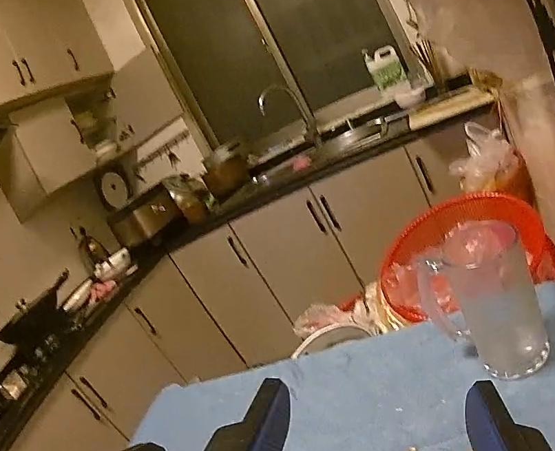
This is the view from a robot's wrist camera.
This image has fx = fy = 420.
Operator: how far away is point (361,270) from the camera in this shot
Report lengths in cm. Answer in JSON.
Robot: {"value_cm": 158.1}
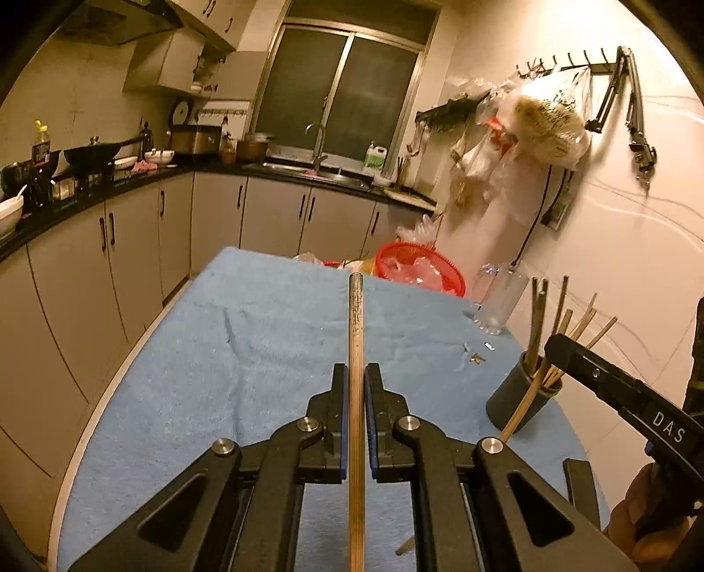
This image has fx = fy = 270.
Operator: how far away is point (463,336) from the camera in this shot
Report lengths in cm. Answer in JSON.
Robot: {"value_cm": 51.0}
